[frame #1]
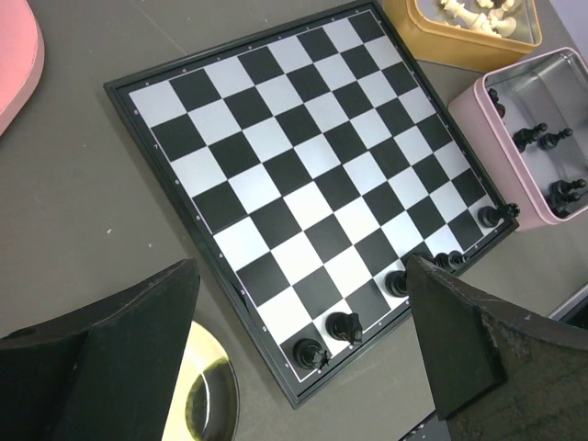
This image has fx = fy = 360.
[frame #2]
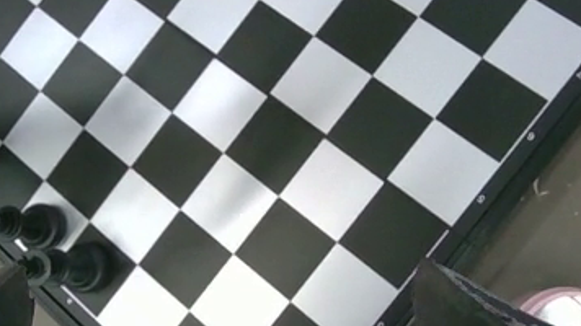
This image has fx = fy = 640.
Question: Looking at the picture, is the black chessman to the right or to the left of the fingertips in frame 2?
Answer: left

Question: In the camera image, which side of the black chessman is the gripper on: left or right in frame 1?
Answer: left

